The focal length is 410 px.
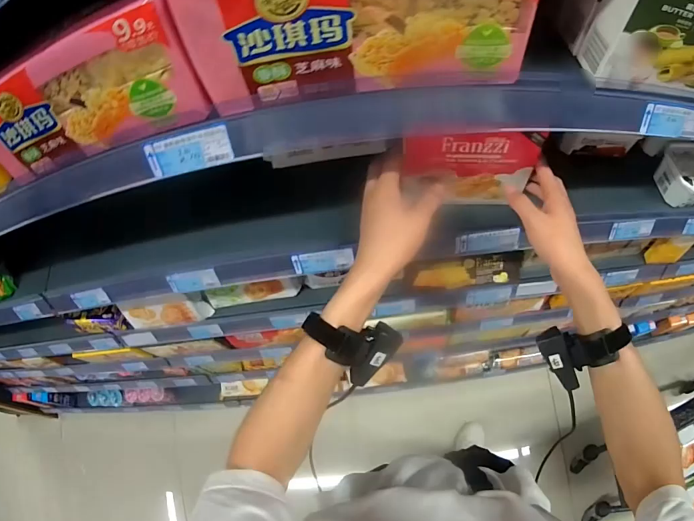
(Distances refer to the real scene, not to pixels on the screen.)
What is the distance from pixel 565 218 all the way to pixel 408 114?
297 mm

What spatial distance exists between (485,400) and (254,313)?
0.949m

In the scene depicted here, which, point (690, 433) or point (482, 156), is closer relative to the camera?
point (482, 156)

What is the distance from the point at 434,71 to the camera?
282 mm

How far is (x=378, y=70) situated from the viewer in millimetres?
281

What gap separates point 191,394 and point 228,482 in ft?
3.709

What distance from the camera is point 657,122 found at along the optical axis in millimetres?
296

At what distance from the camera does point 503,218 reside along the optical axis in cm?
52.0

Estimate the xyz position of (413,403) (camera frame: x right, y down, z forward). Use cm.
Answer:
(22.0, 49.1, 133.7)

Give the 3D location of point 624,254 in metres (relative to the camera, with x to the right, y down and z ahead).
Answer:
(0.532, -0.022, 0.666)

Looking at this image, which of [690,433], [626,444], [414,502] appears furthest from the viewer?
[690,433]

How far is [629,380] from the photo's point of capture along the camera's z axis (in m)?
0.320

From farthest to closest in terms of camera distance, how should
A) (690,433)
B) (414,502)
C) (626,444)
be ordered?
(690,433) → (414,502) → (626,444)

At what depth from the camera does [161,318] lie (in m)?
0.732

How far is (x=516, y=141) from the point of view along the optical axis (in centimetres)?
40.8

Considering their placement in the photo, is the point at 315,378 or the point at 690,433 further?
the point at 690,433

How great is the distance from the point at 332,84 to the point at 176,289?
40.0cm

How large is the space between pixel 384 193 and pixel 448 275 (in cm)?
31.7

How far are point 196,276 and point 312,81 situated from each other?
0.360 meters

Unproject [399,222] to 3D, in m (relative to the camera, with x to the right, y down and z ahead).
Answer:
(0.050, -0.037, 0.392)

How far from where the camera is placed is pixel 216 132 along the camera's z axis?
1.042 ft

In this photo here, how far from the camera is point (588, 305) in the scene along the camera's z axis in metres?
0.353
